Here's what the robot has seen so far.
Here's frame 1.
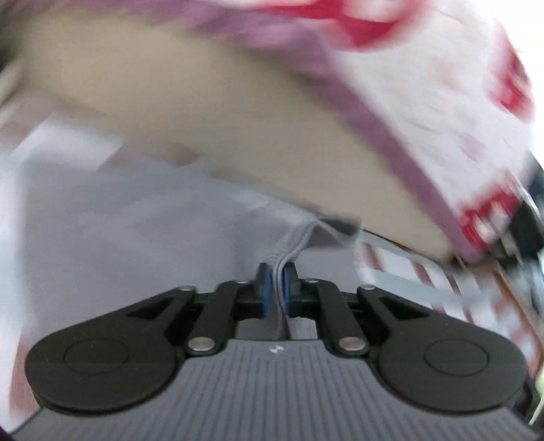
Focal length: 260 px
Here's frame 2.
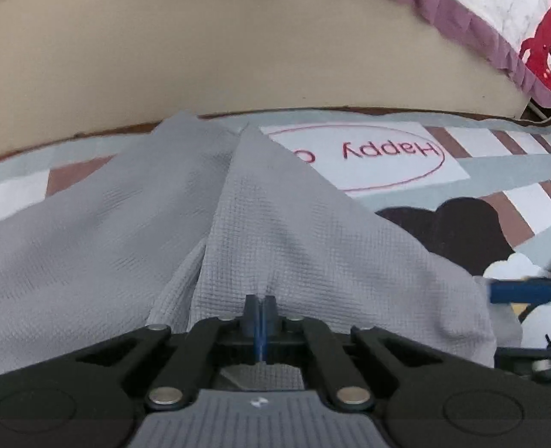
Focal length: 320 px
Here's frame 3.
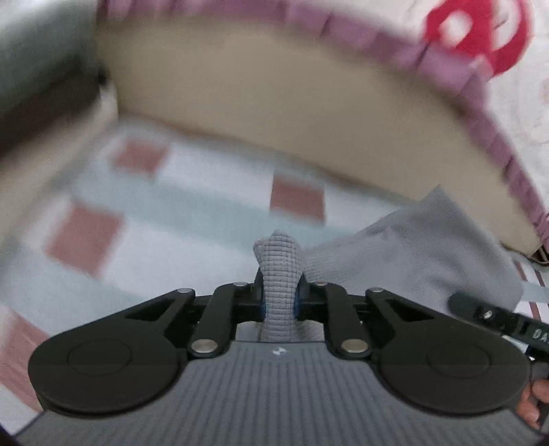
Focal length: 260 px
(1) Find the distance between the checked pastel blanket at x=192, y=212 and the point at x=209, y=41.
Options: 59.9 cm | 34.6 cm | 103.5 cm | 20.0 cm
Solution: 20.0 cm
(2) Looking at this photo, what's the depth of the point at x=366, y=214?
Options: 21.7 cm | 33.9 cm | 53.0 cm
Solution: 33.9 cm
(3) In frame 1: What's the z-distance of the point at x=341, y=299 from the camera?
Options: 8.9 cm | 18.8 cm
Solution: 8.9 cm
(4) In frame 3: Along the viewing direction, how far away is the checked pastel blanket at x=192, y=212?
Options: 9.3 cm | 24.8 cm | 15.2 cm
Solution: 24.8 cm
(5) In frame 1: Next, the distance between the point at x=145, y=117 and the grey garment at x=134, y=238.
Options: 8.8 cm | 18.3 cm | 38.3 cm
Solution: 18.3 cm
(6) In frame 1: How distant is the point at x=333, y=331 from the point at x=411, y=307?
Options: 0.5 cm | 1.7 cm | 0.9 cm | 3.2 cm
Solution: 3.2 cm
